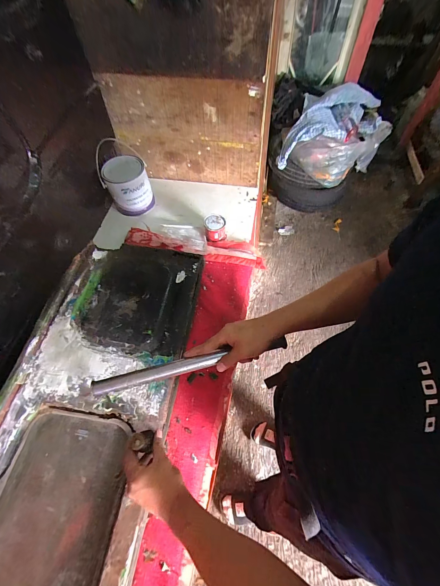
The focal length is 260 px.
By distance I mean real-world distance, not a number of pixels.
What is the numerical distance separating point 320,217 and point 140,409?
177.7 centimetres

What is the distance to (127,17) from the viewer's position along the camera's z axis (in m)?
0.68

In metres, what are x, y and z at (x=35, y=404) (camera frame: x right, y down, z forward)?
(-0.418, 0.252, 0.587)

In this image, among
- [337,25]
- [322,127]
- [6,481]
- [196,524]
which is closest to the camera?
[196,524]

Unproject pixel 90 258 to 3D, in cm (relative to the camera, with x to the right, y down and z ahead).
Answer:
(-38.9, -10.3, 78.1)

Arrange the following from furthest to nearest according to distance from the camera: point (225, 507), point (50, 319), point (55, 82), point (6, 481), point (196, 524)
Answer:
1. point (225, 507)
2. point (55, 82)
3. point (50, 319)
4. point (6, 481)
5. point (196, 524)

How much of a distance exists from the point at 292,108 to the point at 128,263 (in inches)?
57.73

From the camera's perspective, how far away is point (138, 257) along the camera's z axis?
776mm

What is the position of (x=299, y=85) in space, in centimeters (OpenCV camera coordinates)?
(50.7, -132.3, 165.0)

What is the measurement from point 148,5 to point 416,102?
6.943 ft

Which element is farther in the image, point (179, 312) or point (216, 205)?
point (216, 205)

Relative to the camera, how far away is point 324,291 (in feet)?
1.42

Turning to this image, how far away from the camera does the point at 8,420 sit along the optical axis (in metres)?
0.57

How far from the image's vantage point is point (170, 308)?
2.318 feet

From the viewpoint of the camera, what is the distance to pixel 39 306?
0.70 meters

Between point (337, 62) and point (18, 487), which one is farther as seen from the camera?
point (337, 62)

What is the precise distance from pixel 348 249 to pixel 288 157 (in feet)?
2.35

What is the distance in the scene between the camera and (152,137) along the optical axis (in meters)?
0.92

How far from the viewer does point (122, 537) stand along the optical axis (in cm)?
47.9

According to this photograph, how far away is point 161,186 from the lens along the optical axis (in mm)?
1032

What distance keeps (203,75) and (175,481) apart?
3.259 feet

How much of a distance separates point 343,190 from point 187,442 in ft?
6.39

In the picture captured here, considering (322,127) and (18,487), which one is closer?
(18,487)
